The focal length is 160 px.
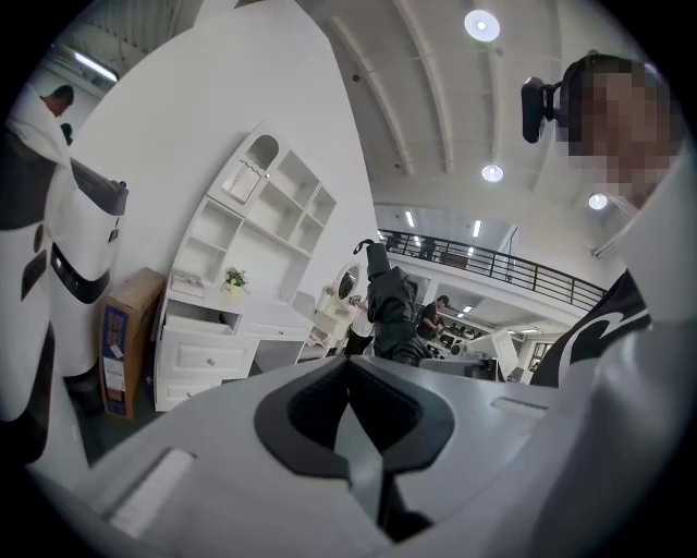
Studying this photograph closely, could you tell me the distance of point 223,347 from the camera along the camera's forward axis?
52.5 cm

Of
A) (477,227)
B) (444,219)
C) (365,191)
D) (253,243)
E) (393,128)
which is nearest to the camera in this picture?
(253,243)

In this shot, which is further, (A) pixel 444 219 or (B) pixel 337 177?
(A) pixel 444 219

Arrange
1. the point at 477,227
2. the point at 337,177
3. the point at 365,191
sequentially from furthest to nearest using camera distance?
the point at 477,227
the point at 365,191
the point at 337,177

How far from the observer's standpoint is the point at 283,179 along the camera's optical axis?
1329 mm

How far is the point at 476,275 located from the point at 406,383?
5114mm

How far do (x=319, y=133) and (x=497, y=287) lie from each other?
506.8 centimetres

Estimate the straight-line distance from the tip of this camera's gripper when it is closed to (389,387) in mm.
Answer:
41

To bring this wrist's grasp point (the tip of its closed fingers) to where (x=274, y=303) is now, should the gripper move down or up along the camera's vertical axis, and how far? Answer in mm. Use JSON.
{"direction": "down", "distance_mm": 178}

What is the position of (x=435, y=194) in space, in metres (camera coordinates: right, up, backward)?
(2.781, 2.674, -4.646)

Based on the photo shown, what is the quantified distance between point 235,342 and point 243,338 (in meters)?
0.04

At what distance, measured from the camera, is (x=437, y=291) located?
4.38 m

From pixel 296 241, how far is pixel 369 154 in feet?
16.48

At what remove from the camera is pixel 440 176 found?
440.9cm

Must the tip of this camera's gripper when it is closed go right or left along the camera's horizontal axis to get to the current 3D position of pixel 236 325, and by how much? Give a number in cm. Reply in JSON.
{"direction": "left", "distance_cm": 63.5}

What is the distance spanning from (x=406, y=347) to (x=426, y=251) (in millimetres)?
5409

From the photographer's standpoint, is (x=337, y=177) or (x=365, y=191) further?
(x=365, y=191)

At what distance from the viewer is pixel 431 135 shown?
11.238 feet

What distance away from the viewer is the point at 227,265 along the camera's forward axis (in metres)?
1.17

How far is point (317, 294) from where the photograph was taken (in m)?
2.13

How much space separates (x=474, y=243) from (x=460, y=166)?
2.41m

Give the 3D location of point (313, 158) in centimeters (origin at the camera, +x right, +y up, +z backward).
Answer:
(-38.2, 125.7, -150.2)

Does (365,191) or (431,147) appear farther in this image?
(431,147)

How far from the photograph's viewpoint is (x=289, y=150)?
3.424 feet

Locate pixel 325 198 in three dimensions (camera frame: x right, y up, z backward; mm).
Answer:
(-248, 804, -1588)

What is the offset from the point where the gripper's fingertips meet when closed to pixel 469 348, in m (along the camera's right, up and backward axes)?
(0.186, -0.061, -0.107)

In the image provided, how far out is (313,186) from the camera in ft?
4.62
